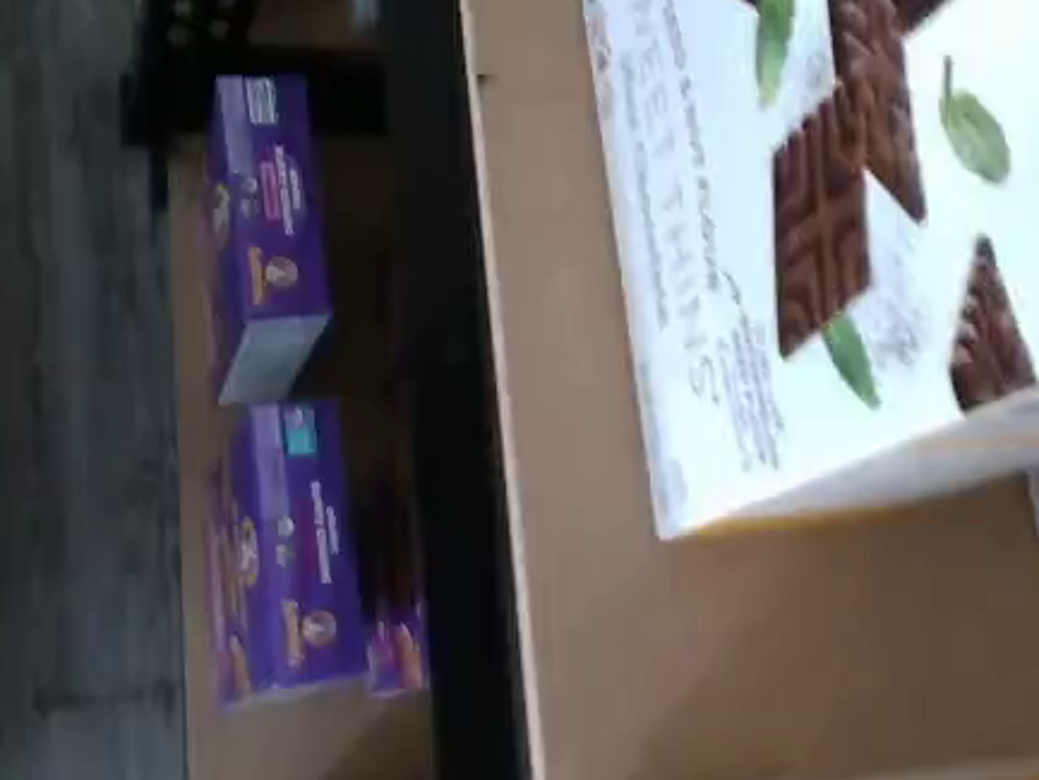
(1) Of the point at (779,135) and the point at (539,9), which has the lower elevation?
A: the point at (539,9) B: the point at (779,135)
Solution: A: the point at (539,9)
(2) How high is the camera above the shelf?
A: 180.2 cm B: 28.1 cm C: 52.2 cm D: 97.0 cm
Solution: B: 28.1 cm
